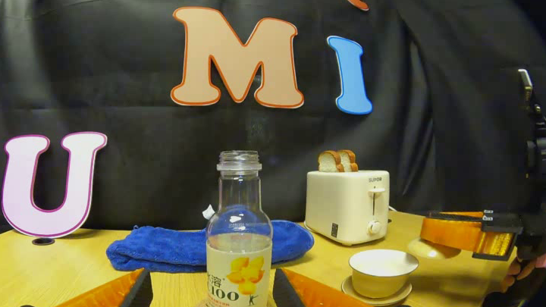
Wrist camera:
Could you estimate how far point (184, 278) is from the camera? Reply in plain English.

Around 27.6 cm.

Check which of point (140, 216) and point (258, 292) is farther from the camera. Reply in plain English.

Point (140, 216) lies farther out.

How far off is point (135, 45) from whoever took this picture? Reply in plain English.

Somewhere near 47.0 cm.

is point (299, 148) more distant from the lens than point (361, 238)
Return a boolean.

true

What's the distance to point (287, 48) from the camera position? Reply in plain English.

Close to 65.7 cm.

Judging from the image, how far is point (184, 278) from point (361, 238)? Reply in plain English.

They're about 33.1 cm apart.

